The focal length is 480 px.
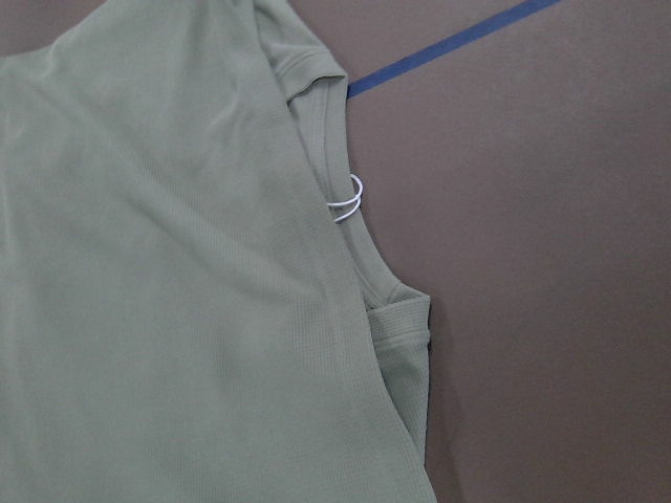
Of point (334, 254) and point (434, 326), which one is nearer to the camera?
point (434, 326)

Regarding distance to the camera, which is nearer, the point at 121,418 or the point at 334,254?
the point at 334,254

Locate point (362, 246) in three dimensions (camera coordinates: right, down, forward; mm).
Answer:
(16, -2, 300)

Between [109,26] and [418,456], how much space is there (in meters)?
0.43

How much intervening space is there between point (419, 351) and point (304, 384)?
0.244 feet

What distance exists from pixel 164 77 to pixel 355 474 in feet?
1.07

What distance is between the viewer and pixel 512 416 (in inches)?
9.86

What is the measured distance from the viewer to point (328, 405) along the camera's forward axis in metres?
0.28

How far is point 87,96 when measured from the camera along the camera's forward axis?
0.42 m

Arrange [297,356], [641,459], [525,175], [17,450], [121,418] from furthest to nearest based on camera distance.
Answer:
[17,450]
[121,418]
[297,356]
[525,175]
[641,459]

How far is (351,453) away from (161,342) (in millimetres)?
154

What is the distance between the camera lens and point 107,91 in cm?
41.2

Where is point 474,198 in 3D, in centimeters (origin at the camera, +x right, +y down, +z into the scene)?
(8.0, -3.0, 28.0)

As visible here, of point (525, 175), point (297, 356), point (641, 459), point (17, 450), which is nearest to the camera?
point (641, 459)

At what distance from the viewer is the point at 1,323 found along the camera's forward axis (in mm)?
404

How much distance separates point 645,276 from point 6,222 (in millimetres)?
478

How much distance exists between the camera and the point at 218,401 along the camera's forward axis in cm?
31.2

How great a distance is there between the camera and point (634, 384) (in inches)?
9.20

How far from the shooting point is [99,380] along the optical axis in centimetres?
35.2

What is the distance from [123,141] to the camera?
1.287 feet

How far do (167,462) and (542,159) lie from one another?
11.76 inches

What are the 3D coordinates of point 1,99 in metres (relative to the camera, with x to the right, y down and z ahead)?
(-0.325, -0.146, 0.467)

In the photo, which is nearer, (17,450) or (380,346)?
(380,346)
